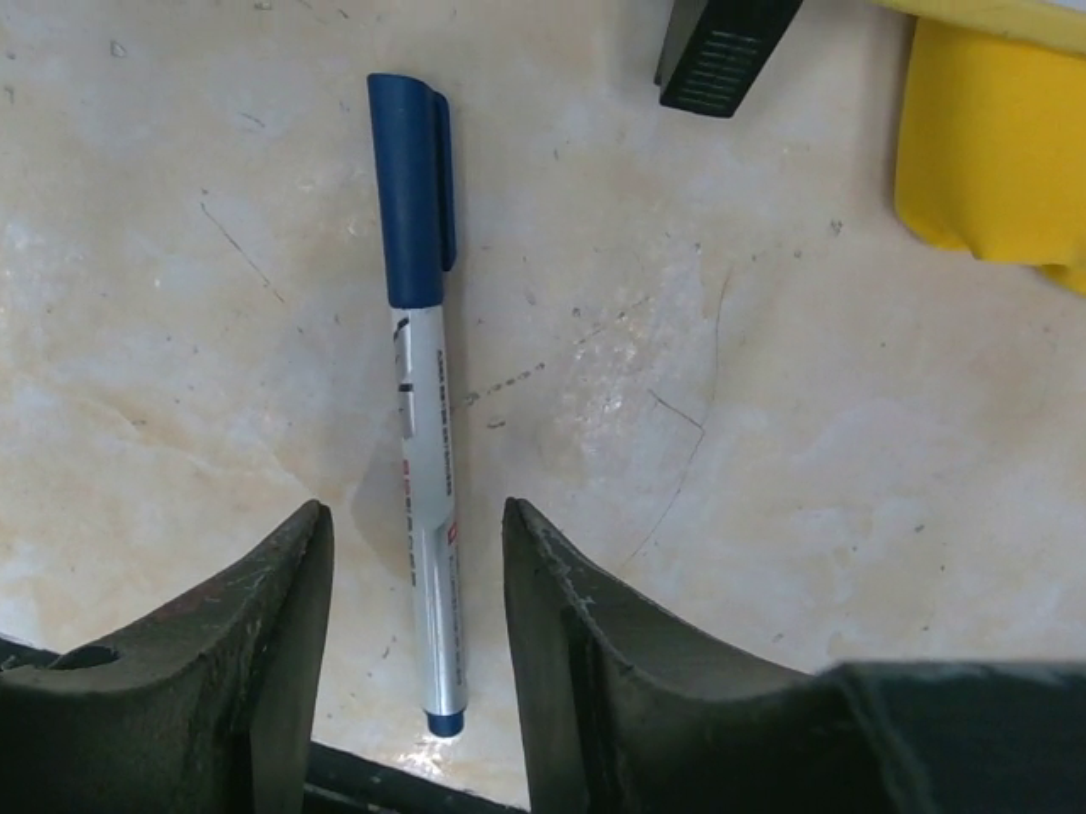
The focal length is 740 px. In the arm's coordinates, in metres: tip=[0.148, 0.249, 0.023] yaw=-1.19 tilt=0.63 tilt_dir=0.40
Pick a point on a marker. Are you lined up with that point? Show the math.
Marker: at (404, 102)
Spot straight below the gripper: (418, 511)
Offset right in the image ≈ -0.002 m
Offset up in the image ≈ 0.077 m
Image right, in the arm's axes = (cos(yaw), sin(yaw)) = (cos(-1.19), sin(-1.19)) = (0.372, -0.928)
Image up, in the arm's axes = (-sin(yaw), cos(yaw)) = (0.928, 0.372)
Move = offset right · image right + offset up · image up = -0.002 · (0.372, -0.928) + 0.077 · (0.928, 0.372) = (0.071, 0.030) m
New position = tip + move = (0.148, 0.249) + (0.071, 0.030) = (0.219, 0.279) m
Distance to move = √(0.071² + 0.030²) = 0.077 m
Lined up (within 0.02 m)? 0.077 ≥ 0.02, so no
